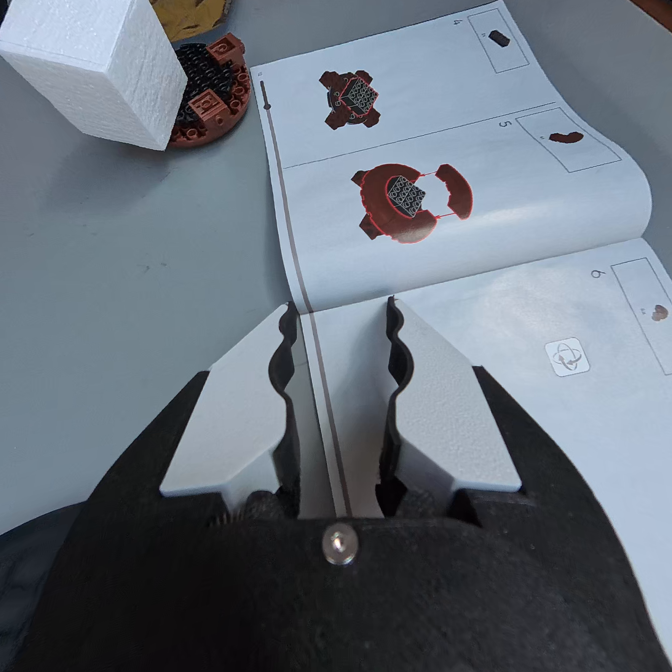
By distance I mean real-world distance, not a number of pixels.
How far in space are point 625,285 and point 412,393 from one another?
138mm

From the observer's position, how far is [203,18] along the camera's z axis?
0.21 metres

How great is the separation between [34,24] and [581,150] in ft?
0.85

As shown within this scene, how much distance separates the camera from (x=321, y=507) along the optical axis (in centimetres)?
13.5

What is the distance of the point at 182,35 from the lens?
8.28 inches

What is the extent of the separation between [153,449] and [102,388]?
12.0 centimetres

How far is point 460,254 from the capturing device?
150mm

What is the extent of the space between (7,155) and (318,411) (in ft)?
0.91

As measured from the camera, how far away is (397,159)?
0.17 meters

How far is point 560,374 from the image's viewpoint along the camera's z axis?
0.14 meters

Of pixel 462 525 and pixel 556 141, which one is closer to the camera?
pixel 462 525

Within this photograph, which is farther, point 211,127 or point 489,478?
point 211,127

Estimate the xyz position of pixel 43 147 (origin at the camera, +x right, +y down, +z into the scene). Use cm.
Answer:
(-19.9, -12.9, 21.3)

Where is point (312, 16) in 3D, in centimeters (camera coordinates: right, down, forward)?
(-1.7, -23.0, 21.7)

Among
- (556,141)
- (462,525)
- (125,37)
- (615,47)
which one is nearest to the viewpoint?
(462,525)

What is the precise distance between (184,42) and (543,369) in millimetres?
318

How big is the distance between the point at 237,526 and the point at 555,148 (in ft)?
0.70

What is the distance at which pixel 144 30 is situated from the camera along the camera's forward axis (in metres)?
0.15

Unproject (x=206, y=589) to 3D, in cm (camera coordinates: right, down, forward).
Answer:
(-1.9, 3.7, 4.7)

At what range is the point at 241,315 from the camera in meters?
0.16

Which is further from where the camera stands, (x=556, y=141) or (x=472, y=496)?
(x=556, y=141)

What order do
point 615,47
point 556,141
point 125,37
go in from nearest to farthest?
point 125,37, point 556,141, point 615,47

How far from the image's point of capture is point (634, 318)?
0.14 metres
